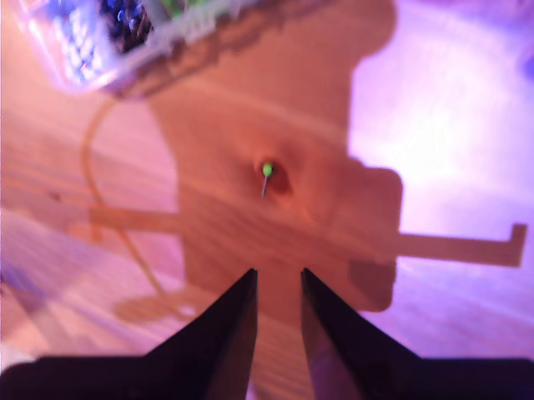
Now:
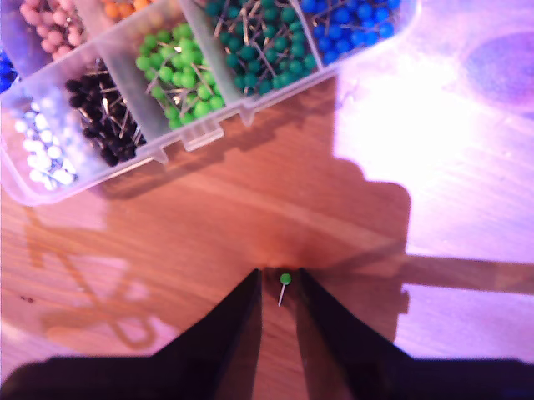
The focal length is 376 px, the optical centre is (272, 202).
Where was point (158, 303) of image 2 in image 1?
[162, 197]
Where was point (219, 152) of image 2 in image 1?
[215, 55]
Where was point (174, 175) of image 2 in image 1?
[179, 78]
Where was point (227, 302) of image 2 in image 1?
on the gripper
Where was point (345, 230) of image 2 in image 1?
[317, 125]
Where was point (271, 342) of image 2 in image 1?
[255, 233]
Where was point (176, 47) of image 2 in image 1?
out of view
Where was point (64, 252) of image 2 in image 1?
[87, 151]
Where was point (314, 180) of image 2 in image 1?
[291, 79]
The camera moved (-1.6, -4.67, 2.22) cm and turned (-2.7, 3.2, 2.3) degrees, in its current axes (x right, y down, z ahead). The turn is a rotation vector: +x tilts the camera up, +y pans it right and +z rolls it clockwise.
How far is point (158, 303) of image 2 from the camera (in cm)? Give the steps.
Same point in image 1: (162, 197)
Lens distortion: small
Corrected for the turn = (162, 197) rotated by (2.7, -3.2, -2.3) degrees = (138, 184)
Disparity in y = 184 - 303 = -119 px
Pixels from centre = 184 - 202 = -18 px
Depth = (focal length * move down - pixels from centre * move ahead) / disparity = (376 * (-4.67) - (-18) * 2.22) / (-119) = (-1755.92 - (-39.96)) / (-119) = -1715.96 / (-119) = 14.4 cm
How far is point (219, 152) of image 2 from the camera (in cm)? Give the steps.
Same point in image 1: (215, 55)
Lens distortion: small
Corrected for the turn = (215, 55) rotated by (2.7, -3.2, -2.3) degrees = (186, 35)
Disparity in y = 35 - 152 = -117 px
Pixels from centre = 35 - 202 = -167 px
Depth = (focal length * move down - pixels from centre * move ahead) / disparity = (376 * (-4.67) - (-167) * 2.22) / (-117) = (-1755.92 - (-370.74)) / (-117) = -1385.18 / (-117) = 11.8 cm
